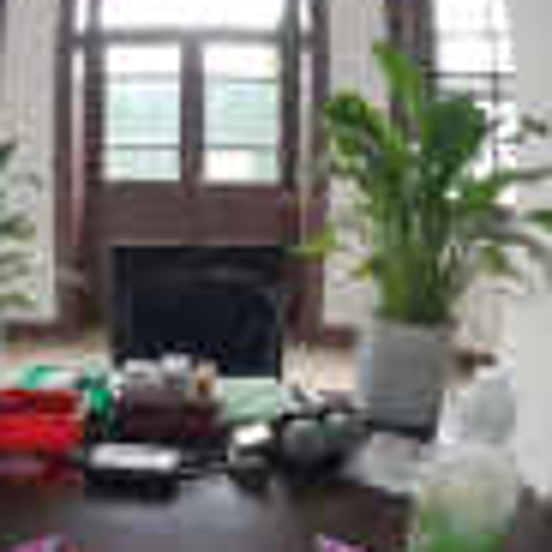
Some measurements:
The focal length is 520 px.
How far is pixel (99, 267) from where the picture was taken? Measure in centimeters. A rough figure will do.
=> Roughly 371 cm.
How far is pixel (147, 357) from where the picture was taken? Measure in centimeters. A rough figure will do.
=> Roughly 119 cm.
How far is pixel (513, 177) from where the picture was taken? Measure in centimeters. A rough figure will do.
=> Roughly 66 cm.
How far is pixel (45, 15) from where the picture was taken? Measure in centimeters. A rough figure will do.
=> Roughly 305 cm.
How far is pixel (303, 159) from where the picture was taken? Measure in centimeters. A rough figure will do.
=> Roughly 370 cm.
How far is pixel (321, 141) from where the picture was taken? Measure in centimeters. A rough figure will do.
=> Roughly 349 cm.
